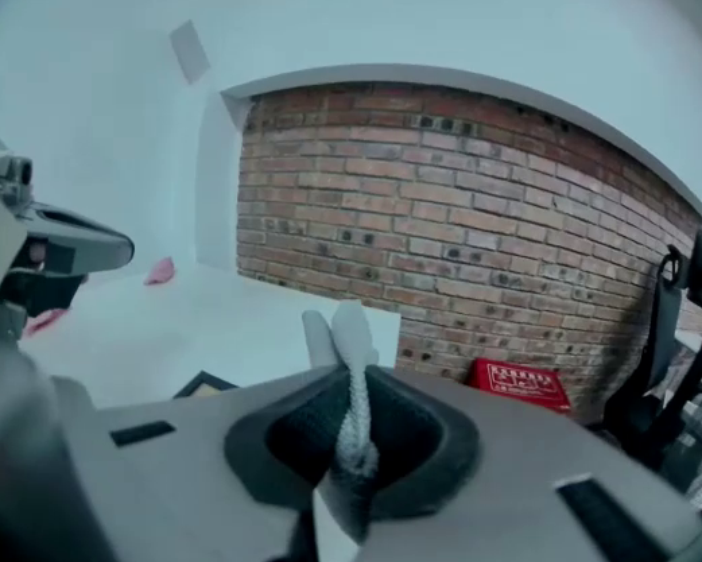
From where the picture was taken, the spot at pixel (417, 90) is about 49.0 centimeters away.
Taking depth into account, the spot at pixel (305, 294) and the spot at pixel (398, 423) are 49.7 centimeters apart.
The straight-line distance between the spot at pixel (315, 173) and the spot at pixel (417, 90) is 45.5 centimeters.
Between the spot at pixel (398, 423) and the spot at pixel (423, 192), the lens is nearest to the spot at pixel (398, 423).
